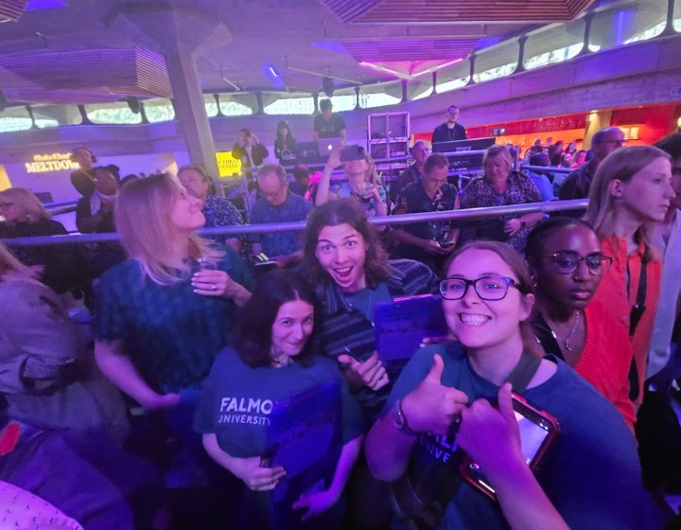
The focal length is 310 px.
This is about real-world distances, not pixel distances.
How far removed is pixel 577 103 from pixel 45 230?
12335 mm

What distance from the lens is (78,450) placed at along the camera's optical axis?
39.2 inches

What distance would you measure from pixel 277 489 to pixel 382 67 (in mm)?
14385

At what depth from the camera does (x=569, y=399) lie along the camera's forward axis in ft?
2.49

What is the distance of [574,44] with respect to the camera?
374 inches

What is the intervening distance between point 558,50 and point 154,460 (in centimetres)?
1384

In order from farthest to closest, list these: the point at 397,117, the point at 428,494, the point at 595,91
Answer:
the point at 595,91, the point at 397,117, the point at 428,494

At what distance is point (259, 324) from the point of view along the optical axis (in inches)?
48.7

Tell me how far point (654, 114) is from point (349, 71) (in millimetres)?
10257

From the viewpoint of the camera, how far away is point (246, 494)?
1.21 metres

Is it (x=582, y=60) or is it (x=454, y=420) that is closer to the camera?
(x=454, y=420)

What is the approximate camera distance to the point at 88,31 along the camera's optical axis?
6758 mm

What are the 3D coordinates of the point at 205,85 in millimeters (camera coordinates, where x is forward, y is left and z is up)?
(14422, 6174, 8211)

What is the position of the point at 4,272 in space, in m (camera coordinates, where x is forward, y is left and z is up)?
(1.26, 1.35, -0.03)

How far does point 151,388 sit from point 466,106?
47.7 ft

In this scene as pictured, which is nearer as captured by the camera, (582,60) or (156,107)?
(582,60)

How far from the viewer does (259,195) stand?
12.6 ft

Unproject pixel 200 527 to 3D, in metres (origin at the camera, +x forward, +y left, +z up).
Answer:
(1.29, 0.58, -1.08)

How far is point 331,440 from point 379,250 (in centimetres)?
86

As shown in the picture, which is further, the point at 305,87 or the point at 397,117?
the point at 305,87

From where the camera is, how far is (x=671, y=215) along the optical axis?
1.50 metres

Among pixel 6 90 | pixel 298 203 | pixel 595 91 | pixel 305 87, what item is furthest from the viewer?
pixel 305 87

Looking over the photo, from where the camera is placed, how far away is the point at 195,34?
650 centimetres
